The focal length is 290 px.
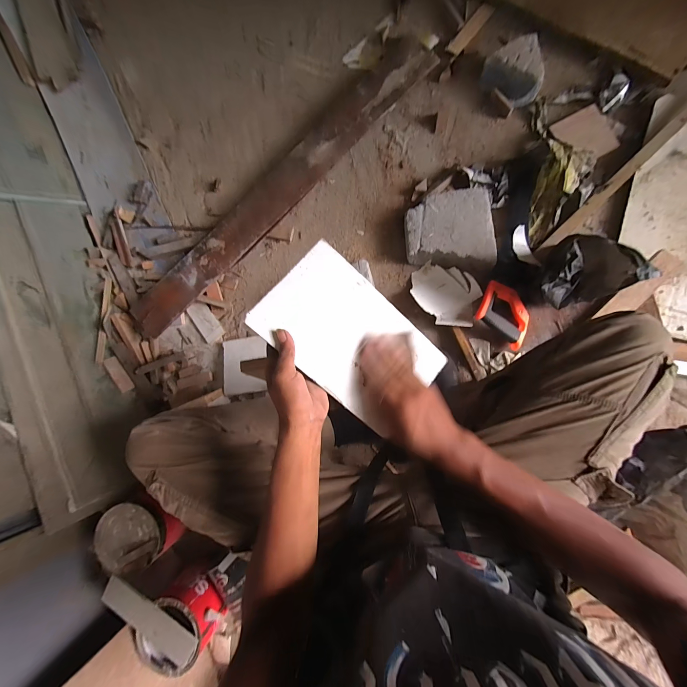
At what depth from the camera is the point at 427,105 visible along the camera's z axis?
2.635ft

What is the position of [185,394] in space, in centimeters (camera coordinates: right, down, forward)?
(-44.1, 14.4, 81.8)

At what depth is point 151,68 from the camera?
0.947 meters

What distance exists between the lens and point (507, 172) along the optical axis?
72.6 cm

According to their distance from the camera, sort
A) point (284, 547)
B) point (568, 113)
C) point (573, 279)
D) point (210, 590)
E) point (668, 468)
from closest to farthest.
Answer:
point (284, 547) < point (668, 468) < point (573, 279) < point (210, 590) < point (568, 113)

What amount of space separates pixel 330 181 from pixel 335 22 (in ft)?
1.622

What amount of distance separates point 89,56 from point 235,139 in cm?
64.0

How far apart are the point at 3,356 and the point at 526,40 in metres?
1.457

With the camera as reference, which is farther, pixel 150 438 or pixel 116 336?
pixel 116 336

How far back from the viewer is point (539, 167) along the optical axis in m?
0.695

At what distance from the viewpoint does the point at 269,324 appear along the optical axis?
14.32 inches

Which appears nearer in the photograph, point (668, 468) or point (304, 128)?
point (668, 468)

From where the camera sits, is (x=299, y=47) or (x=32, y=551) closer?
(x=32, y=551)

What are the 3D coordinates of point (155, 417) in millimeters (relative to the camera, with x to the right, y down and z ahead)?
(-313, 124, 490)

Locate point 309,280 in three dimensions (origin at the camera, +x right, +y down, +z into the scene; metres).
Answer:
(-0.044, -0.082, 0.382)

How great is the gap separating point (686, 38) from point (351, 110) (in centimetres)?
77.4

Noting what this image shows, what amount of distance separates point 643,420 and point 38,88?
1.822m

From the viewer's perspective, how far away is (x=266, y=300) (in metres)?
0.364

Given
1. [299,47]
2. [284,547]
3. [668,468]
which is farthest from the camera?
[299,47]

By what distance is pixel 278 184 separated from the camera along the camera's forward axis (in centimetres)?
81.2

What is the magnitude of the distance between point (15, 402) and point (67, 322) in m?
0.222

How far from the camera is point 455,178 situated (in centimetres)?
74.6

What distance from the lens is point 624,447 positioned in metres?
0.389
